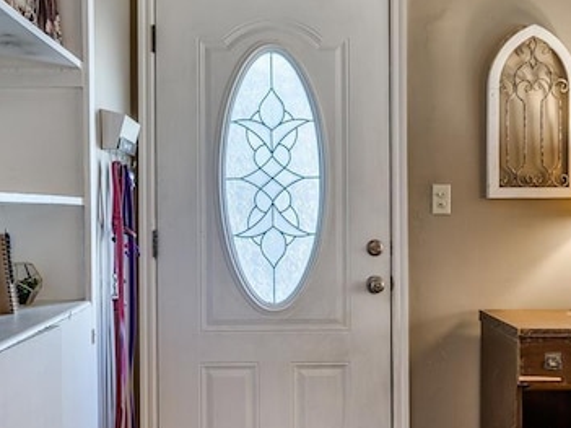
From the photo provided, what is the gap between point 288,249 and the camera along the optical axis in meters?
2.60

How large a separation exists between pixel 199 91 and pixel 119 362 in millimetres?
1066

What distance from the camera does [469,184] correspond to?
262 cm

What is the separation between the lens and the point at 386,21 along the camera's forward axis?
8.60ft

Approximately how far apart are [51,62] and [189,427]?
151cm

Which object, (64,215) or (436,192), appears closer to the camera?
(64,215)

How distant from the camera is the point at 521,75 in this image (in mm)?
2613

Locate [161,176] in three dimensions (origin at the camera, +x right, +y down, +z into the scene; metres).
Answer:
(-0.48, -0.14, 2.57)

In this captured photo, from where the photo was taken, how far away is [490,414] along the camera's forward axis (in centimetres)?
248

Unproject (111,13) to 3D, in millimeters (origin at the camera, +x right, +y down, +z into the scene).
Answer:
(-583, -668, 2221)

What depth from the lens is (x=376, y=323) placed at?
8.55 ft

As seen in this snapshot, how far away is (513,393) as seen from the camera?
88.7 inches

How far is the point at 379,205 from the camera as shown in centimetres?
261

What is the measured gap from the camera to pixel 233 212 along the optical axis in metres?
2.59

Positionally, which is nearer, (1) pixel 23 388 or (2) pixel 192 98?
(1) pixel 23 388

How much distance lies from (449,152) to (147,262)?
124cm

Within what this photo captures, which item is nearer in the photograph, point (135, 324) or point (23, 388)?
point (23, 388)

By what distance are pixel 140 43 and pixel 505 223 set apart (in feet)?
5.14

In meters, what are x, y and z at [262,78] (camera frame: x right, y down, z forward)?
(-0.09, -0.52, 2.61)

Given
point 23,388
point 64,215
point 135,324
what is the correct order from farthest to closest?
point 135,324 > point 64,215 > point 23,388

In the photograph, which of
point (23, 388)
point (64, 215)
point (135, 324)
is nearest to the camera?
point (23, 388)

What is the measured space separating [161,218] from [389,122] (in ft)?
3.14

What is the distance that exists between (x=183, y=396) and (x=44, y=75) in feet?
4.48
